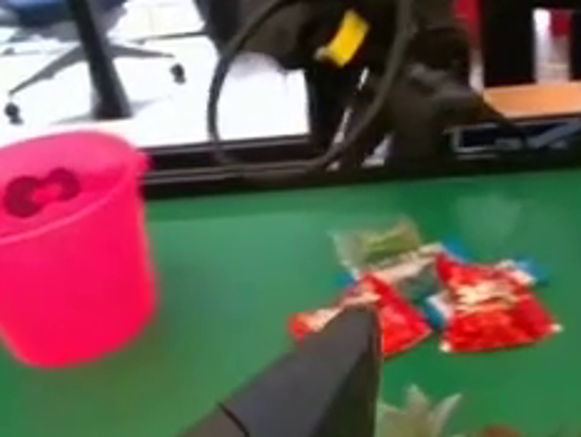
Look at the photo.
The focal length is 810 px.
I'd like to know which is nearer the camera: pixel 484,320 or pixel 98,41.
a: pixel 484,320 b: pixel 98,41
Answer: a
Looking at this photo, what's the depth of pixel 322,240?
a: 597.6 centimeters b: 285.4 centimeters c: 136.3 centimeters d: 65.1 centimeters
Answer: d
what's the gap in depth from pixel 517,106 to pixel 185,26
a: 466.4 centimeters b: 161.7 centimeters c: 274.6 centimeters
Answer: c
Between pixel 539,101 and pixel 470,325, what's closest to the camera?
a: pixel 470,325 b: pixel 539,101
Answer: a
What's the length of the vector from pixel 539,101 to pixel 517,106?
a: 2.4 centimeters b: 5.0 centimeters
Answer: a
